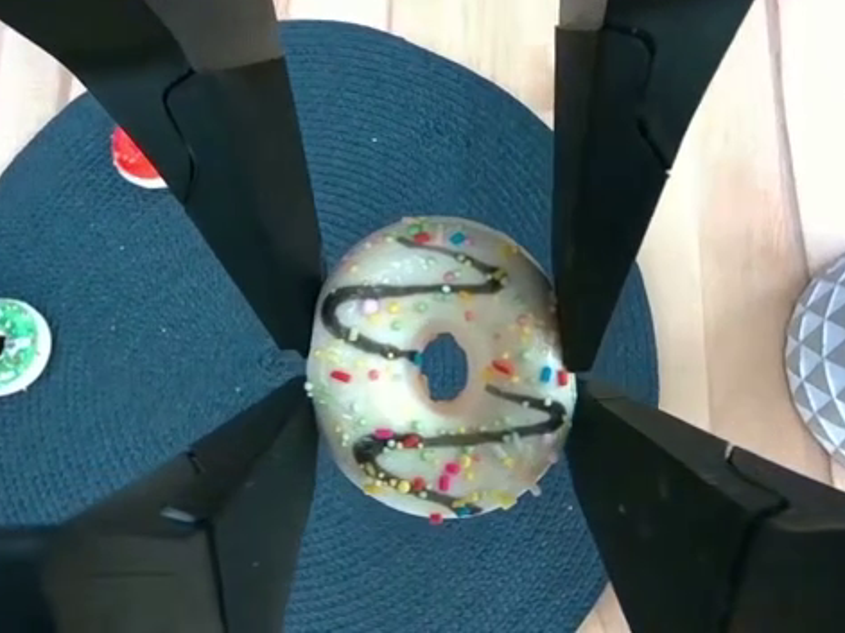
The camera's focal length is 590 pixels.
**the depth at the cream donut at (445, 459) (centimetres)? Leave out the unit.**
8.8

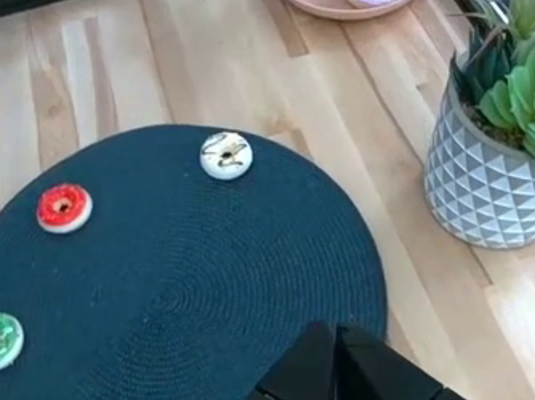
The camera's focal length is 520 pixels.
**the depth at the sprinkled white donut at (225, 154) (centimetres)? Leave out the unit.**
49.3

